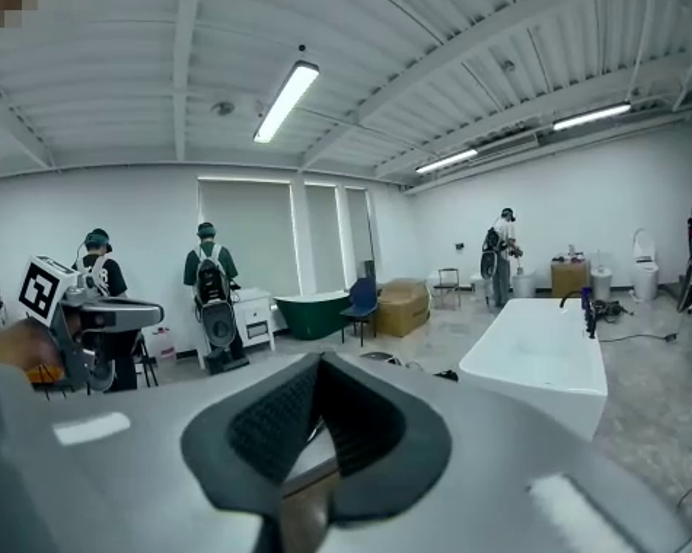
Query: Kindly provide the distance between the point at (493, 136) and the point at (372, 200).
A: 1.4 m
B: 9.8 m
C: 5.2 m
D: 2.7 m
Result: D
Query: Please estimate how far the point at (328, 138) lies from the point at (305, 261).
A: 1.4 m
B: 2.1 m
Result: B
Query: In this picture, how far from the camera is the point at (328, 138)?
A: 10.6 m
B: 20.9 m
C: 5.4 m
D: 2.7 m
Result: D
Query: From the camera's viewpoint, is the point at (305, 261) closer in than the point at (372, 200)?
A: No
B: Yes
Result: B
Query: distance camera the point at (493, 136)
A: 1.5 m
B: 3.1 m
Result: B
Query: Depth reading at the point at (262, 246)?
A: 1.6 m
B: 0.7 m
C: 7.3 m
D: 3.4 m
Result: D
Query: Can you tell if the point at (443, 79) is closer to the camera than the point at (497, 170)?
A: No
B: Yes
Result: B
